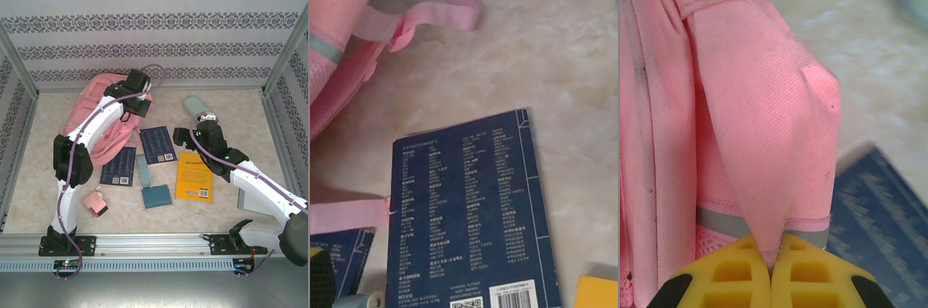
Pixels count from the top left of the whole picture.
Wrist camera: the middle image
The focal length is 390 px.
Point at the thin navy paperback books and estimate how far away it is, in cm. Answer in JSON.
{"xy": [465, 225], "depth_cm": 30.8}
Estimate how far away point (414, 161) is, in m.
0.352
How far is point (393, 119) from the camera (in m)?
0.408
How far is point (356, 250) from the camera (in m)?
0.335
